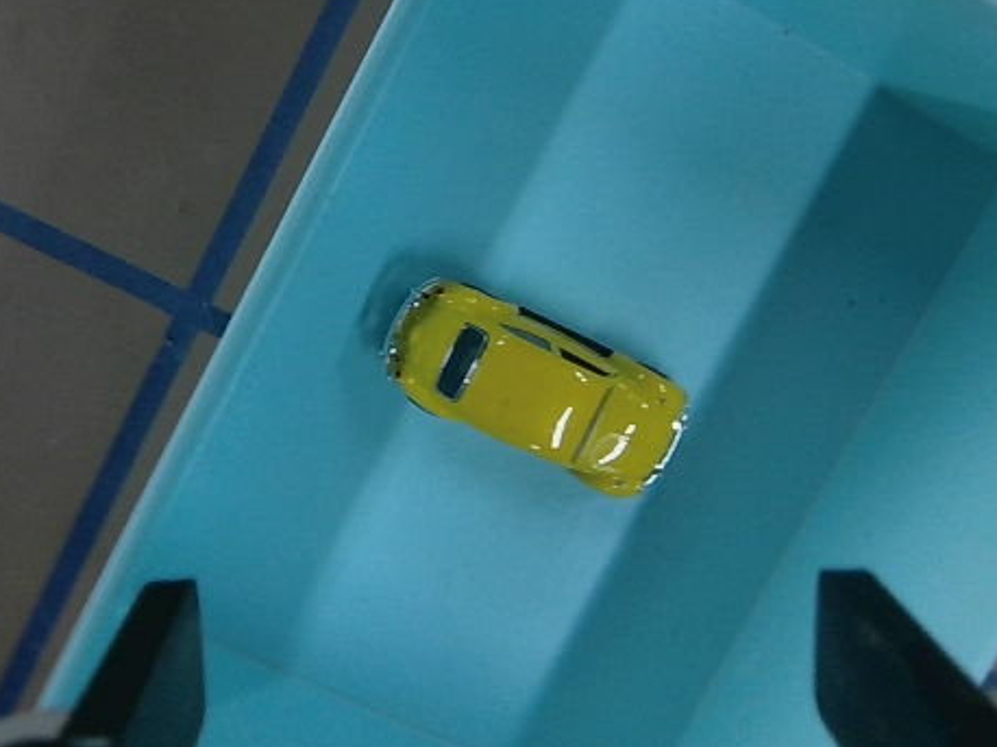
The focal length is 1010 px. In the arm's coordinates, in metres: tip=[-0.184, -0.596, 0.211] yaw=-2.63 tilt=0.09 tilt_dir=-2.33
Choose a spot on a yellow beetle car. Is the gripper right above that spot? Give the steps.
Yellow beetle car: at (473, 358)
Going straight down, the gripper lands at: (414, 359)
Offset right in the picture ≈ 0.018 m
Offset up in the picture ≈ 0.001 m
Picture right, in the arm's axes = (cos(yaw), sin(yaw)) = (cos(-2.63), sin(-2.63)) = (-0.872, -0.490)
Picture up, in the arm's axes = (-sin(yaw), cos(yaw)) = (0.490, -0.872)
Move = offset right · picture right + offset up · picture up = 0.018 · (-0.872, -0.490) + 0.001 · (0.490, -0.872) = (-0.015, -0.010) m
New position = tip + move = (-0.184, -0.596) + (-0.015, -0.010) = (-0.199, -0.606) m
Distance to move = √((-0.015)² + (-0.010)²) = 0.018 m
Lined up (within 0.02 m)? 0.018 < 0.02, so yes
